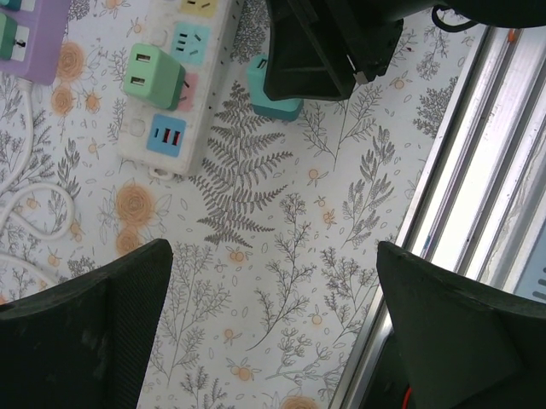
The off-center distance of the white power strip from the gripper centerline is 0.056 meters left.
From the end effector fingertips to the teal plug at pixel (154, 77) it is 0.184 meters.
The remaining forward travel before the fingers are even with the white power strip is 0.229 meters.
